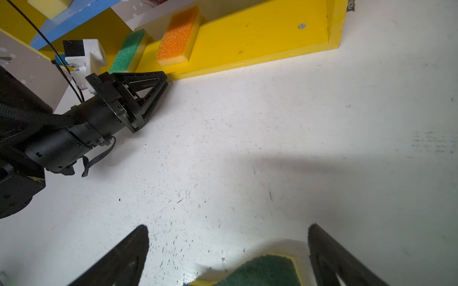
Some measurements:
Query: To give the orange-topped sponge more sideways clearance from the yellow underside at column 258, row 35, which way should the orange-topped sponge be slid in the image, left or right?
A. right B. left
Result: B.
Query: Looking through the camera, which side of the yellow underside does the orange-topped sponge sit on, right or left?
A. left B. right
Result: A.
